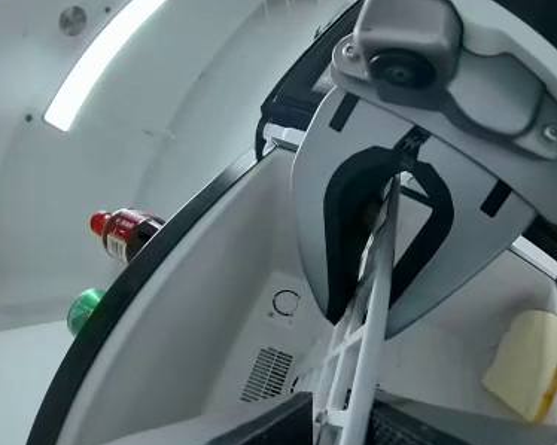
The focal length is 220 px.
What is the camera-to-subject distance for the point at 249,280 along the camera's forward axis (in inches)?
10.62

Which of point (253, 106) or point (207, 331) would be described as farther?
point (253, 106)

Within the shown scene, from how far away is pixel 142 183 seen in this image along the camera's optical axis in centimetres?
256.3

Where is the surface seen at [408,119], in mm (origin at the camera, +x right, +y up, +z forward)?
(58, 51, 94)

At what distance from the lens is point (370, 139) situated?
0.354ft

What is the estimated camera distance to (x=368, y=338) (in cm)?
6.4

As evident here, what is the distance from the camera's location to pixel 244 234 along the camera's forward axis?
221mm

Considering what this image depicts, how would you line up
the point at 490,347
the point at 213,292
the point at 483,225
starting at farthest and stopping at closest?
the point at 490,347, the point at 213,292, the point at 483,225

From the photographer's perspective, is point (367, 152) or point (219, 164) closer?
point (367, 152)

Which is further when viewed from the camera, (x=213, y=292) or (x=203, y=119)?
(x=203, y=119)

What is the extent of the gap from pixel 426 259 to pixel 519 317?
27.9cm

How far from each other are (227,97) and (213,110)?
0.788 ft

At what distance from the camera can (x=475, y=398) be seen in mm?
193

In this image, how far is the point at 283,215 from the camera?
0.279 m

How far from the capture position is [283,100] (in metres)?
0.222

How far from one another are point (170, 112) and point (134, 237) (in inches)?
116.81

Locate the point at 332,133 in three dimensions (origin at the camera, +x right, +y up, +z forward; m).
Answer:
(0.027, 0.048, 0.118)

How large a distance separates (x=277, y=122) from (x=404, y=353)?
1.175 feet

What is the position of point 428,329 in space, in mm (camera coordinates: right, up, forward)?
(247, -172, 291)

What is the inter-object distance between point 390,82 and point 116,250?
26.5 cm

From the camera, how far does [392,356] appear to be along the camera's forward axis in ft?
0.874

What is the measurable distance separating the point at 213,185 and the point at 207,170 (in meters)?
2.643

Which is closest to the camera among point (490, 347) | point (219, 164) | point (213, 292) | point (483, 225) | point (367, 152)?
point (483, 225)
